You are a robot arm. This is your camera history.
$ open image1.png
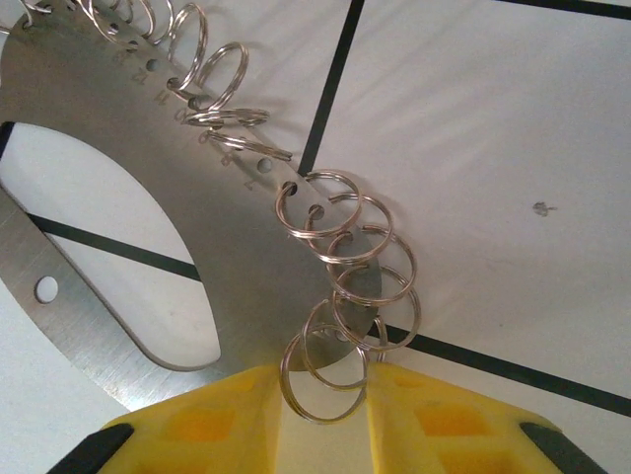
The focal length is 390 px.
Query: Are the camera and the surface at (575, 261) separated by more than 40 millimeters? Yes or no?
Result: Yes
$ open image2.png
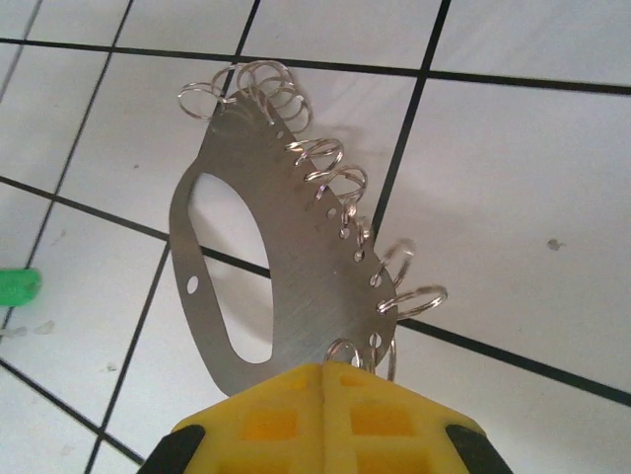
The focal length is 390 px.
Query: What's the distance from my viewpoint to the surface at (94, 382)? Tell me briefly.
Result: Looks like 196 millimeters.
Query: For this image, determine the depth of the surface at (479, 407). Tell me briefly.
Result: 132 millimeters.
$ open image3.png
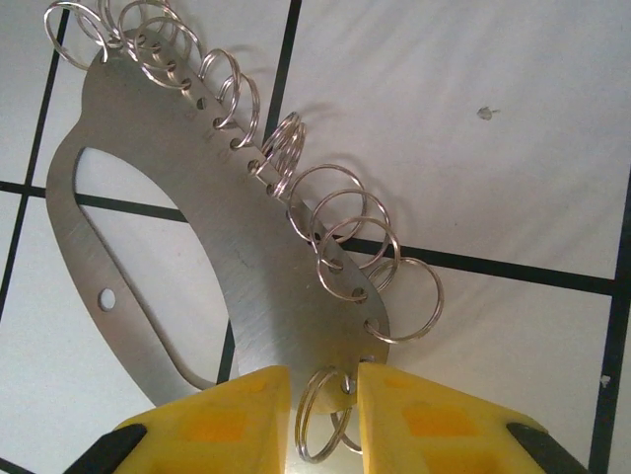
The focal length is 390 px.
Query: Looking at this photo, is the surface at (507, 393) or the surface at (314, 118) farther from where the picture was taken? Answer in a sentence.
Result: The surface at (314, 118) lies farther out.
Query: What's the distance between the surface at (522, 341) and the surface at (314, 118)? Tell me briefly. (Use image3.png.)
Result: ~85 millimeters
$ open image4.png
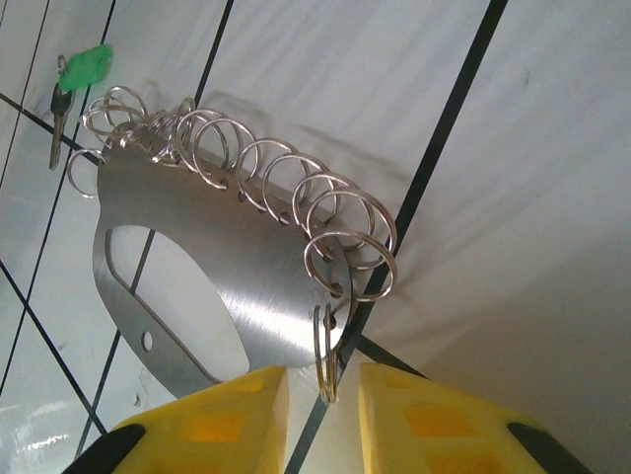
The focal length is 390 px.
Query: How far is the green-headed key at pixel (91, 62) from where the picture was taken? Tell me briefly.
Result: 202 millimeters.
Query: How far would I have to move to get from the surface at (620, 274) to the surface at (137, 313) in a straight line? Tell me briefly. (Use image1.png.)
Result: Roughly 126 millimeters in a straight line.
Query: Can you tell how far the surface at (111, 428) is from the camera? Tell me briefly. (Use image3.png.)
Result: Somewhere near 130 millimeters.
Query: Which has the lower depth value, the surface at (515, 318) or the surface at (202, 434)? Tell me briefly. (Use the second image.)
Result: The surface at (202, 434), I think.
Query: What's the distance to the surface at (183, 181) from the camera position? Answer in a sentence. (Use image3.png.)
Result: The surface at (183, 181) sits about 130 millimeters away.
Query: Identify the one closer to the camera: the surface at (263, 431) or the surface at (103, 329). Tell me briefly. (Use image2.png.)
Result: Closer: the surface at (263, 431)
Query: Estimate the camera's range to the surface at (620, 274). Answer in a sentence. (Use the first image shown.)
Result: I'd estimate 94 millimeters.
